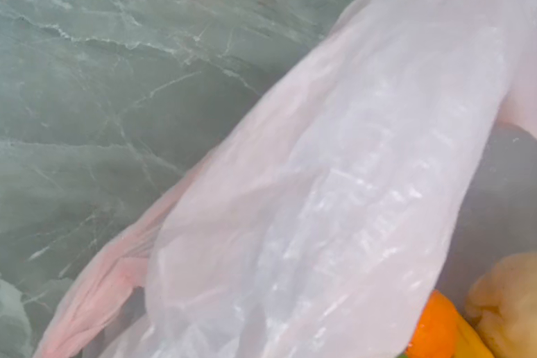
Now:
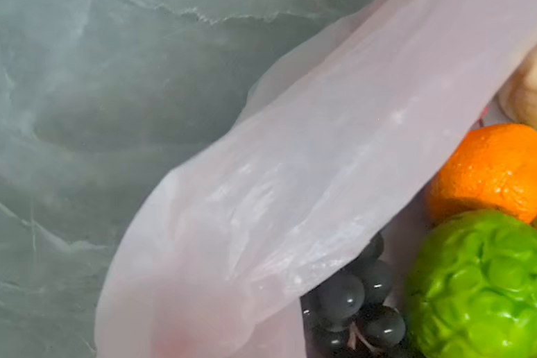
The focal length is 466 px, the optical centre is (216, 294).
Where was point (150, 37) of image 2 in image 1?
[7, 41]
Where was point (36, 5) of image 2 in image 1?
out of view
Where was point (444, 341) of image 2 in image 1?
moved
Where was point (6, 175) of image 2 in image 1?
out of view
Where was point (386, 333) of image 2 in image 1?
moved
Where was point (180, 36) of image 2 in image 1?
[39, 46]
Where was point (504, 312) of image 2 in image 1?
moved
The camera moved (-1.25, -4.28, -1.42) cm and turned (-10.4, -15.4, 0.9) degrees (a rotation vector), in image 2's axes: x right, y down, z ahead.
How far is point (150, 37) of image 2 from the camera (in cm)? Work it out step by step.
Same point in image 1: (7, 41)
Lens distortion: small, but non-square pixels can throw off triangulation
Estimated depth: about 28.6 cm
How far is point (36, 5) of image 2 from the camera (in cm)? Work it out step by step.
Same point in image 1: out of view, so can't triangulate
Estimated depth: about 29.4 cm
